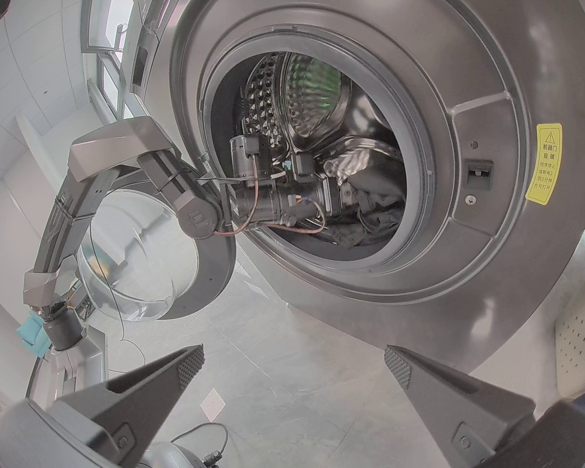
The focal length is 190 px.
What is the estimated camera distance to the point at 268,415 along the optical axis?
1.278 feet

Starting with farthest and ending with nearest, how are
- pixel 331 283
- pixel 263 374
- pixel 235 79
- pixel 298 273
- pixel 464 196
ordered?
1. pixel 263 374
2. pixel 298 273
3. pixel 331 283
4. pixel 235 79
5. pixel 464 196

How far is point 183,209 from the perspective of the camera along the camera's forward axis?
22.0 cm

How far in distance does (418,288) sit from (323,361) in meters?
0.387

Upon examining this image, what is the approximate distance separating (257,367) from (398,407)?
41.5 centimetres

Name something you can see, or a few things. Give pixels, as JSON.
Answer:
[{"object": "glass door", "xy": [146, 255]}]

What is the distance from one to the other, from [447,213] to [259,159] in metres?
0.212

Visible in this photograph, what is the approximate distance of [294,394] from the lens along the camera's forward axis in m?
0.418

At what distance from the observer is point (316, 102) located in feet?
1.411

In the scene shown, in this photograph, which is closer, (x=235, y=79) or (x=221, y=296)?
(x=235, y=79)

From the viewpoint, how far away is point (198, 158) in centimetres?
34.5

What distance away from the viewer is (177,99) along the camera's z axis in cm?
24.3

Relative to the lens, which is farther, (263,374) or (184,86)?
(263,374)

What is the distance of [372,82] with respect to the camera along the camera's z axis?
109mm

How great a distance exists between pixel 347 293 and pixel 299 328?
322mm

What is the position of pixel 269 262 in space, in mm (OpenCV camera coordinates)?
(-56, 71, 474)

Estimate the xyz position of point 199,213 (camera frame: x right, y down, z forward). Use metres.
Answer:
(-0.116, -0.026, 0.228)

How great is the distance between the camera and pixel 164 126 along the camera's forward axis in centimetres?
32.2
